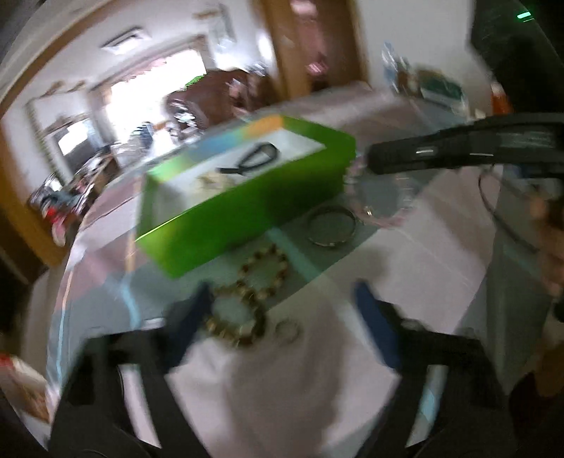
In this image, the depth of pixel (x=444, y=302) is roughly 14 cm.
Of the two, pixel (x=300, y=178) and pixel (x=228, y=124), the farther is pixel (x=228, y=124).
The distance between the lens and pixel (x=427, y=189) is 25 cm.
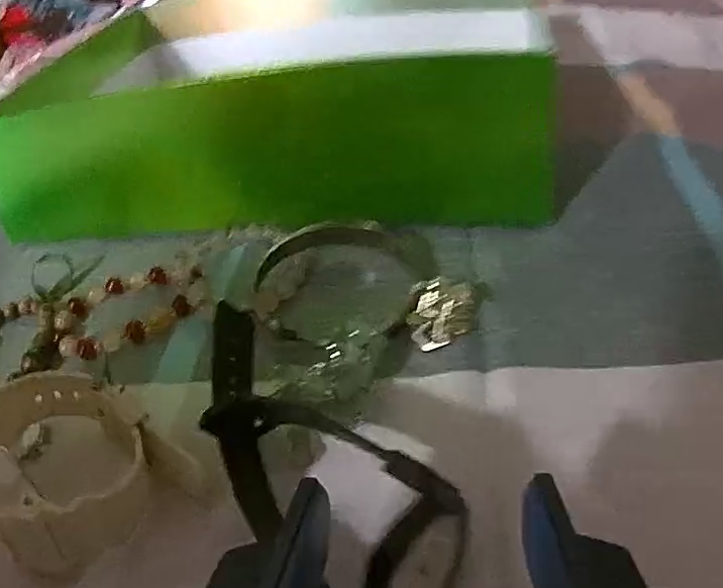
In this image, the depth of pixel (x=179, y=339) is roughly 22 cm.
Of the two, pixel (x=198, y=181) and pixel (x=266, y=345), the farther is pixel (x=198, y=181).
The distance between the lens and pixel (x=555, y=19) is 44 cm.
